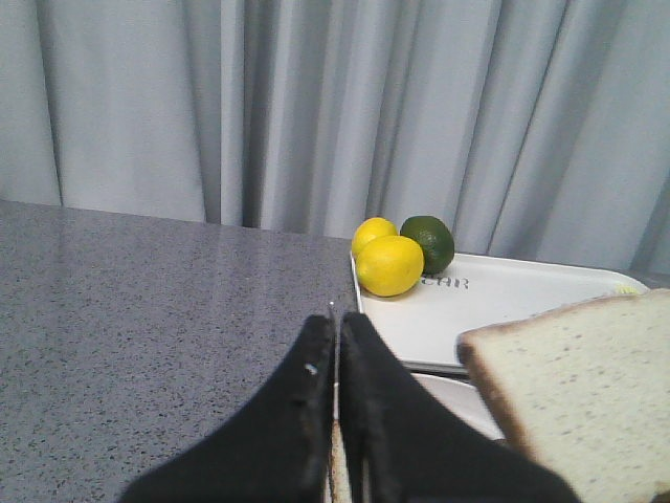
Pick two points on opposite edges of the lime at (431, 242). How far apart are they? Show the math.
Real span ≈ 7.4 cm
Edges: (415, 215), (445, 267)
Span in the image = sqrt((445 - 415)^2 + (267 - 215)^2) = 60 px
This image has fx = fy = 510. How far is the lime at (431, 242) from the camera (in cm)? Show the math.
Distance from the camera = focal length * real span / span in the image = 510 * 7.4 / 60 = 62.9 cm
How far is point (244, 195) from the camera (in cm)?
74.2
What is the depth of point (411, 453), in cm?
6.4
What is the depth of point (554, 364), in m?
0.252
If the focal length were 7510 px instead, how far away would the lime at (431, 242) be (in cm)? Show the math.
Distance from the camera = focal length * real span / span in the image = 7510 * 7.4 / 60 = 926.2 cm
